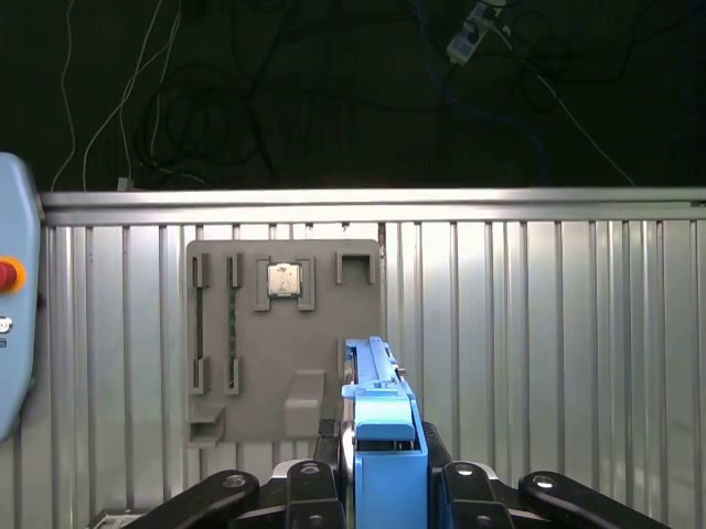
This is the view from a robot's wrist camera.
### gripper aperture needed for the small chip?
34 millimetres

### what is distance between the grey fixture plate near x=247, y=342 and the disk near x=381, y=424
362 millimetres

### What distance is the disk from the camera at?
129 millimetres

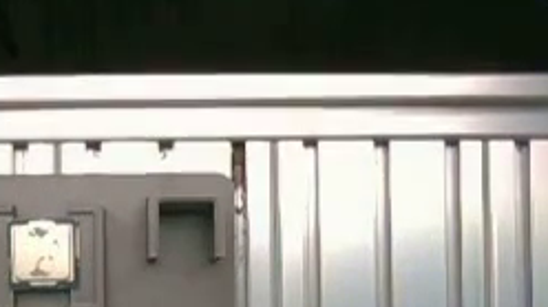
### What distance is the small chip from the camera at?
459 millimetres

